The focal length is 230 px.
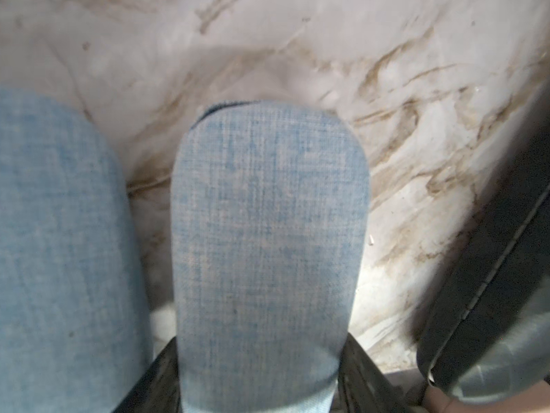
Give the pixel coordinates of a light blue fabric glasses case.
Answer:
[267,250]

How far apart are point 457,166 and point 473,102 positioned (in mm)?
24

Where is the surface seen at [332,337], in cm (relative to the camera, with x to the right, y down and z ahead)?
(1.7, 3.7, 7.1)

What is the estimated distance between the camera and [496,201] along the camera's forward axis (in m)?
0.111

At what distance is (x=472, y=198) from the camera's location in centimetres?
11.2

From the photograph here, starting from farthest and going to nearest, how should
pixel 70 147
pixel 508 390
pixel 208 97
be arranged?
pixel 508 390 > pixel 208 97 > pixel 70 147

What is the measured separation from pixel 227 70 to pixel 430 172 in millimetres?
91

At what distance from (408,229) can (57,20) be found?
148 mm

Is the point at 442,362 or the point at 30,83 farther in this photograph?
the point at 442,362

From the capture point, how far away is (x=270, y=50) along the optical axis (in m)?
0.079

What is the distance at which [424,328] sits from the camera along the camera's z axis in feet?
0.407

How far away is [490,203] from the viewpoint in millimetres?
115

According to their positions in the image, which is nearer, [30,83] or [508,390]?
[30,83]

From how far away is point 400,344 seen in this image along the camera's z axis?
0.134 m

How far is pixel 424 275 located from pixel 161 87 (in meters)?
0.141

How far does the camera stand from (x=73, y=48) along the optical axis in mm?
68

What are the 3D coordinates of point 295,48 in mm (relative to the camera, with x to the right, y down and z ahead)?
(7, -50, 80)

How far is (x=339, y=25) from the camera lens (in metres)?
0.081
